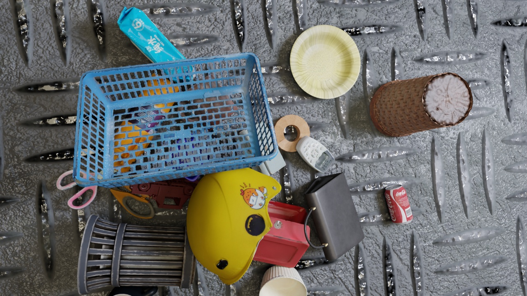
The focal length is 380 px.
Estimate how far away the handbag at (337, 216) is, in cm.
89.1
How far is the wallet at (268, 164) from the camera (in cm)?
90.8
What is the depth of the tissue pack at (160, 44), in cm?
85.8
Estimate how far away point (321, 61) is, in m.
0.95
